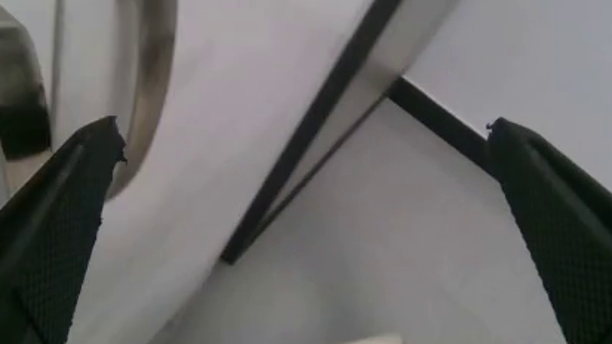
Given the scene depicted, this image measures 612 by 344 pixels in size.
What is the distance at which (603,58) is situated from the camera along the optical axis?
3.140ft

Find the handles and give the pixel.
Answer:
(147, 42)

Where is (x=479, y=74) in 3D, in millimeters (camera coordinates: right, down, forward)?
(377, -215, 1083)

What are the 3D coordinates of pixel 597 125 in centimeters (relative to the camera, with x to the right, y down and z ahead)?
(59.5, -9.7, 102.9)

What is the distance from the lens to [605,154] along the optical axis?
1054 millimetres

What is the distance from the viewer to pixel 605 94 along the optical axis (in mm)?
990

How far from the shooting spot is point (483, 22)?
1.017 m

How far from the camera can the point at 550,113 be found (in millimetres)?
1055

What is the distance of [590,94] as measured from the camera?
1.001 metres

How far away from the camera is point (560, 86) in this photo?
3.340 feet

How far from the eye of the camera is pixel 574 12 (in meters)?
0.935
